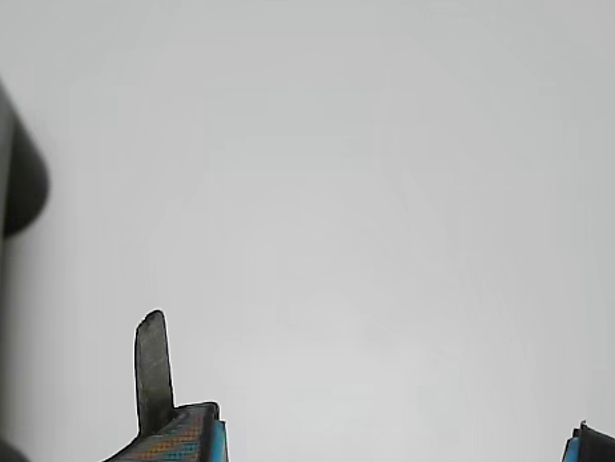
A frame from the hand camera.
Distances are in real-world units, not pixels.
the spot at (346, 76) distance from the spot at (281, 195):
0.06 meters.
distance camera to the spot at (281, 195):
0.32 meters.
nearest to cam (the spot at (409, 450)|the spot at (346, 76)):
The spot at (409, 450).
camera-to-spot at (111, 24) distance:
0.36 meters.
the spot at (113, 103) depth estimate:
0.34 meters.
the spot at (36, 53) z-depth:
0.36 meters.
distance camera to the spot at (433, 215):
0.31 meters.
